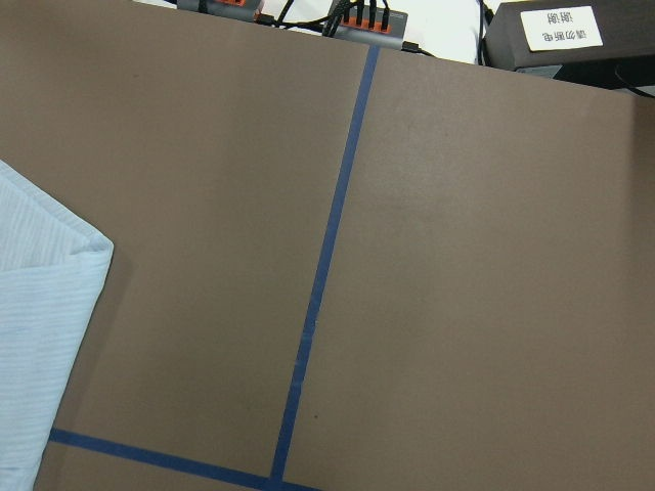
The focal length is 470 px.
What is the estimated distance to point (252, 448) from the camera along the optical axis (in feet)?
1.225

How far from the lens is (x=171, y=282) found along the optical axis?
0.405 metres

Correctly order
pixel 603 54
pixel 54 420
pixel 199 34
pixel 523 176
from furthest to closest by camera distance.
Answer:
pixel 603 54 → pixel 199 34 → pixel 523 176 → pixel 54 420

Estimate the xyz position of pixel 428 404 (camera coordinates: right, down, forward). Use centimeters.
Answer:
(8.0, 13.0, 38.3)

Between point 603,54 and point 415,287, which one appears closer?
point 415,287

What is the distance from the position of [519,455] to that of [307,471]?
0.551 feet

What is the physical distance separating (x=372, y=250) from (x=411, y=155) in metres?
0.096

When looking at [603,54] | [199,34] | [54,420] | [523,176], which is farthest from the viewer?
[603,54]

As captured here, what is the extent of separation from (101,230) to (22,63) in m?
0.191

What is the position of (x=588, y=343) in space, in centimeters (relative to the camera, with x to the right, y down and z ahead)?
(21.8, 8.3, 39.5)

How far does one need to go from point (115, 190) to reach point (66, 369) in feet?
0.514

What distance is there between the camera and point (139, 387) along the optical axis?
15.14 inches

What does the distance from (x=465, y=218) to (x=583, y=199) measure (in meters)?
0.110

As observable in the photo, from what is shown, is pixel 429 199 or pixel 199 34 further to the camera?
pixel 199 34

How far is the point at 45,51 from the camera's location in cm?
45.6

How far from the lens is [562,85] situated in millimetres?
450

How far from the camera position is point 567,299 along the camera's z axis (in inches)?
15.90

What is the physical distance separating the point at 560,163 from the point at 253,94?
0.291 meters

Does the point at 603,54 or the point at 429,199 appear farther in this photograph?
the point at 603,54

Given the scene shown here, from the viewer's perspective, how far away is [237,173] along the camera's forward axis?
0.428 m

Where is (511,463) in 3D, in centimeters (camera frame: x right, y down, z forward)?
(14.4, 17.4, 37.3)

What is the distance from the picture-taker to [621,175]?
430 mm

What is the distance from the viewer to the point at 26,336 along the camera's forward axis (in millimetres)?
391
